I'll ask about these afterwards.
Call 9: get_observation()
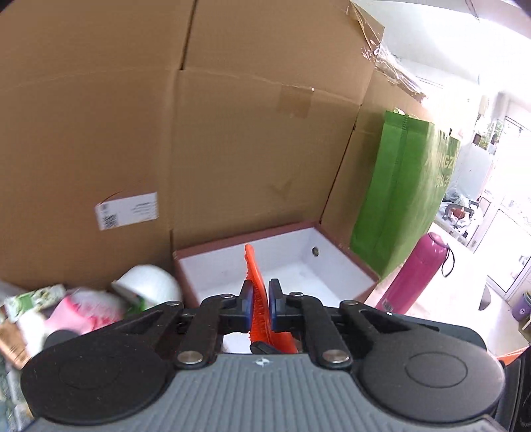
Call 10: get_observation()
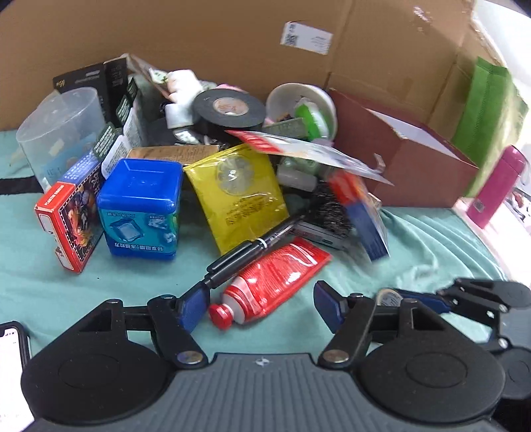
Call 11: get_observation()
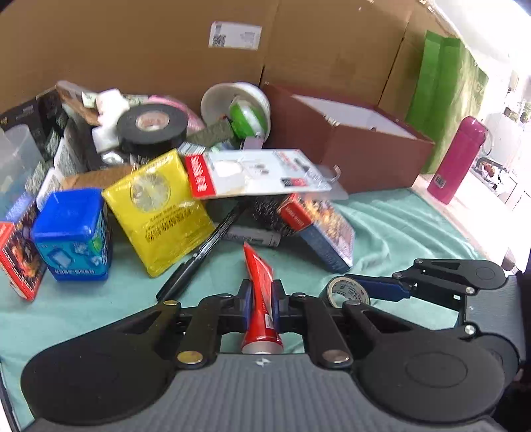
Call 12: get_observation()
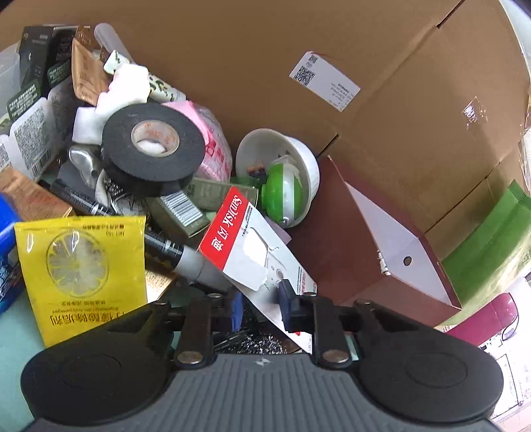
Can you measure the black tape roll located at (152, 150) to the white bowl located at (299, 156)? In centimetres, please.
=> Roughly 14.1 centimetres.
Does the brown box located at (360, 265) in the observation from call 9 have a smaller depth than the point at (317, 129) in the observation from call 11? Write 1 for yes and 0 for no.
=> 0
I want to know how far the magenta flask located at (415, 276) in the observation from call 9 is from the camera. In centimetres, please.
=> Roughly 36.6 centimetres.
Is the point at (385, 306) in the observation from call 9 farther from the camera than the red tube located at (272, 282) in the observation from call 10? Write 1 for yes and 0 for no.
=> 1
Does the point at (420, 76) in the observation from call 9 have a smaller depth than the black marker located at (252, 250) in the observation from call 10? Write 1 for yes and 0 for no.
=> 0
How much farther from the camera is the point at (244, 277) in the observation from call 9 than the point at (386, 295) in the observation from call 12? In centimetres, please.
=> 27.5 centimetres.
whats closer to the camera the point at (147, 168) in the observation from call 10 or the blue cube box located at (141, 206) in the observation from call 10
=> The blue cube box located at (141, 206) in the observation from call 10.
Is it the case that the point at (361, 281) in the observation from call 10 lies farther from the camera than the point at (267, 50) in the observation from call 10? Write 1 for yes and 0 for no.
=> 0
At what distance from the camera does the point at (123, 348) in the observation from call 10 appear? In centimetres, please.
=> Roughly 5.7 centimetres.
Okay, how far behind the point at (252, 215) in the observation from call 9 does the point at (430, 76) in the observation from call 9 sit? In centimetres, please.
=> Roughly 163.1 centimetres.
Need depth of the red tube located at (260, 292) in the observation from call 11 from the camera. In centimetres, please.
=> Roughly 13.3 centimetres.
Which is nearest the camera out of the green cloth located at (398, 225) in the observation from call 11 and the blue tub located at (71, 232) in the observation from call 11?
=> The blue tub.
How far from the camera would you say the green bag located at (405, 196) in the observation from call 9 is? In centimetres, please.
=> Roughly 41.8 centimetres.
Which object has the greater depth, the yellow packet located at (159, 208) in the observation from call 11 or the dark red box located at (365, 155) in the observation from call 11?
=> The dark red box.
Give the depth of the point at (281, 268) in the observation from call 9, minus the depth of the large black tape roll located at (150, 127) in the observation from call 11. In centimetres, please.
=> 29.3 centimetres.
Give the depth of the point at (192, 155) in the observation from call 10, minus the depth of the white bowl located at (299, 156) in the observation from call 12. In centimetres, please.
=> -5.7 centimetres.
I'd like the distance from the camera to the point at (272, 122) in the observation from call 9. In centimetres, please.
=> Roughly 32.1 centimetres.
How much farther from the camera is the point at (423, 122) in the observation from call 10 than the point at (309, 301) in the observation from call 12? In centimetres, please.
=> 38.1 centimetres.
